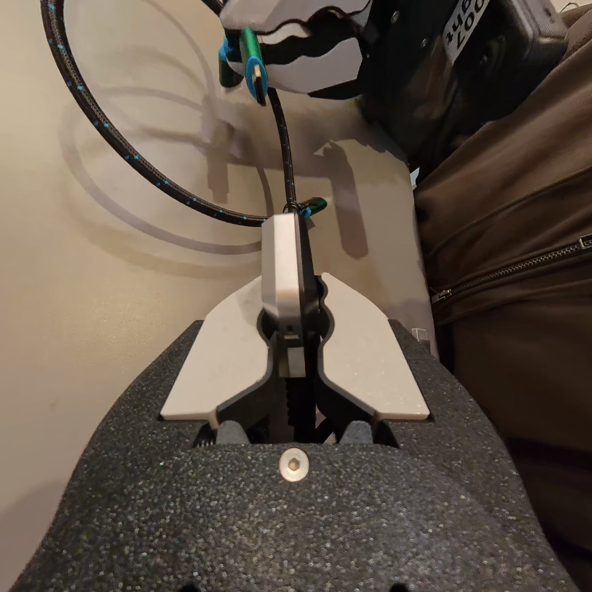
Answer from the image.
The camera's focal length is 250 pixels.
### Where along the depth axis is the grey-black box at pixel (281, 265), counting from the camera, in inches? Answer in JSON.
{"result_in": 3.2}

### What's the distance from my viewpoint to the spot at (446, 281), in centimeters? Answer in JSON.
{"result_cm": 30.2}

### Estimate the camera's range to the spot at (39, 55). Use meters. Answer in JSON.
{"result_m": 0.136}

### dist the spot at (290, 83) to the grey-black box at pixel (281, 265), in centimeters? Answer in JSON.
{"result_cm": 15.2}

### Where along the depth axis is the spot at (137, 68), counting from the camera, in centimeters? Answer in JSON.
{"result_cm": 16.9}

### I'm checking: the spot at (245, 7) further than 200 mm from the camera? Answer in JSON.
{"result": false}

